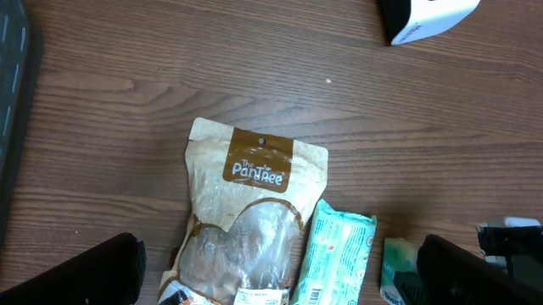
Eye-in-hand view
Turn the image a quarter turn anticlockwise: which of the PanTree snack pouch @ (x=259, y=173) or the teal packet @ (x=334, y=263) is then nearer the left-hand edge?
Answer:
the PanTree snack pouch
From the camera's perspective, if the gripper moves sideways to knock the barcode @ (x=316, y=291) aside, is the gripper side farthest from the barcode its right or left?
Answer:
left
